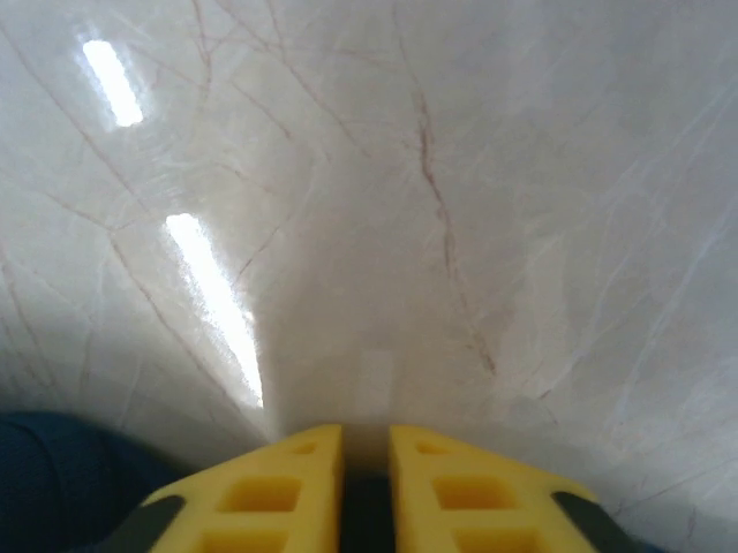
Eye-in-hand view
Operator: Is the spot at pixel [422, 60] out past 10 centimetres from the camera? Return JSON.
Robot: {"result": false}
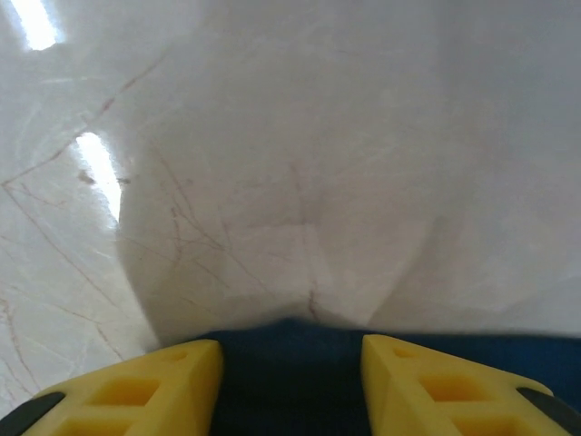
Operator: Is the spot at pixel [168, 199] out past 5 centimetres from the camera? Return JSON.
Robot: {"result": true}
